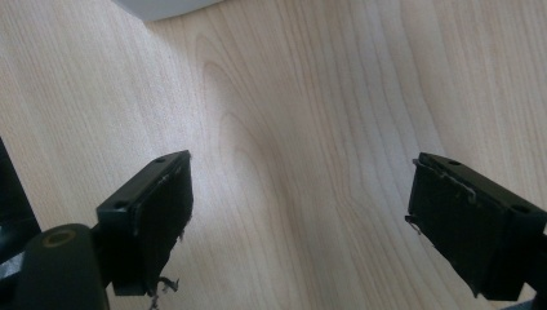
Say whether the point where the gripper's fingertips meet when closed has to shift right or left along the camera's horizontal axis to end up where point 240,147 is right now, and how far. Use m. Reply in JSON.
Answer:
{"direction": "left", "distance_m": 0.028}

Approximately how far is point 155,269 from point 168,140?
10.4cm

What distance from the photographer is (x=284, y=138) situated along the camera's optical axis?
6.51 inches

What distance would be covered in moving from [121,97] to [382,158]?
15.7cm

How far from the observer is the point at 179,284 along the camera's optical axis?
0.568 ft

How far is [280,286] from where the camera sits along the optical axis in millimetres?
175

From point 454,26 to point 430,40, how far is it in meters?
0.016

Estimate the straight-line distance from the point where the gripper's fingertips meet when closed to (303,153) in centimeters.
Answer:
5.6

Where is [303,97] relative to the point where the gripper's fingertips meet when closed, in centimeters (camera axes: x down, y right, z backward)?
(-4.0, 0.9, -5.1)

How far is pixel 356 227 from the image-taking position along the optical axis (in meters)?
0.173

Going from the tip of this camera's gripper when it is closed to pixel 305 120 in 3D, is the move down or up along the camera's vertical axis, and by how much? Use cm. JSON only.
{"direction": "up", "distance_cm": 2.6}

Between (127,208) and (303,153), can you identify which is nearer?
(127,208)

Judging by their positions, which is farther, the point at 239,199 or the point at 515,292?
the point at 239,199

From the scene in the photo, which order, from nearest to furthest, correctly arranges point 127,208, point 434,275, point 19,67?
point 127,208 → point 19,67 → point 434,275

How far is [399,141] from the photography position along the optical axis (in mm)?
168

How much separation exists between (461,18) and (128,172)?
0.700ft

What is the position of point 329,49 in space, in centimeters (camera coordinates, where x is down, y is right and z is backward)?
(-6.0, 3.2, -16.0)

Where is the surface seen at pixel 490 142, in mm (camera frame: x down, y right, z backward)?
(-7, 133, -169)

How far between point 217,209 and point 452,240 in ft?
0.406

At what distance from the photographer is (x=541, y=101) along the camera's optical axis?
167mm

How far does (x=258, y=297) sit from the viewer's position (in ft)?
0.576

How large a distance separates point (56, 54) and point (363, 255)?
0.215 metres

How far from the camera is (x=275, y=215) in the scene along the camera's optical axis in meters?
0.170

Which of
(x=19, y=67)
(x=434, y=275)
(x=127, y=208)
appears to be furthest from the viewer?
(x=434, y=275)

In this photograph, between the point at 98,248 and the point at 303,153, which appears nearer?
the point at 98,248

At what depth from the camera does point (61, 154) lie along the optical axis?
16.2 cm

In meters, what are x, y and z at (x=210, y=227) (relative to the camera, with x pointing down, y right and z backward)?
(0.044, -0.038, -0.170)
